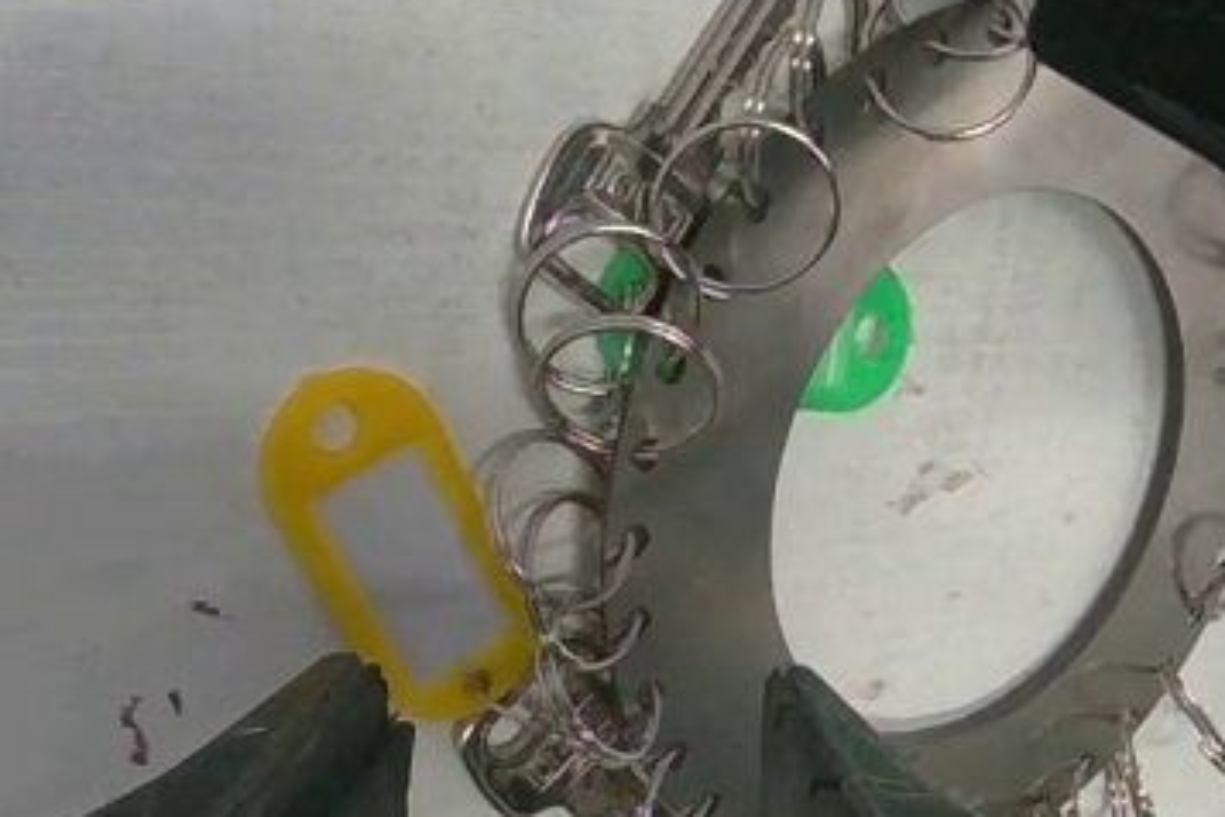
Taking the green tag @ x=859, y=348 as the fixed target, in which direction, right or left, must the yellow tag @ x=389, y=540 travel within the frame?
right
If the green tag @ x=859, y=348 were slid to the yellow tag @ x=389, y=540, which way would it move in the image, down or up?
down
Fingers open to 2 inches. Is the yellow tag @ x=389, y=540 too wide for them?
No
